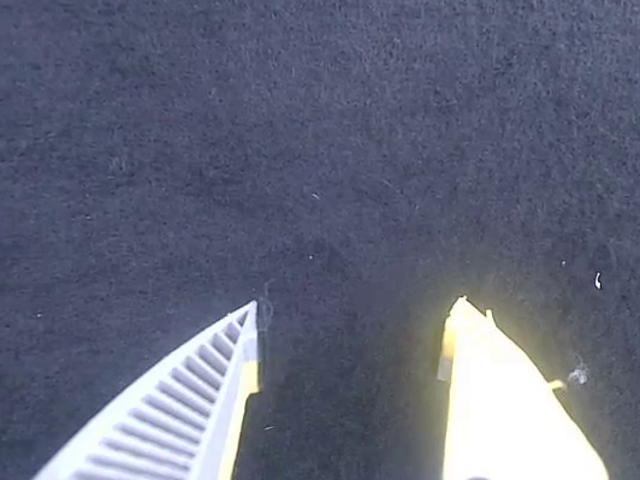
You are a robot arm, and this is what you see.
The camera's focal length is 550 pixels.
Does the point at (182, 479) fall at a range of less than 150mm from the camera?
yes
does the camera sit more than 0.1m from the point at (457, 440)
no
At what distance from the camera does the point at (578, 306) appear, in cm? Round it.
Looks like 21cm.
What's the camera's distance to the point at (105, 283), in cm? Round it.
I'd estimate 15cm.
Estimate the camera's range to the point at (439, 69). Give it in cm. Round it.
About 18cm from the camera.
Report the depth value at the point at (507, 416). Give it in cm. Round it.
9cm or so.
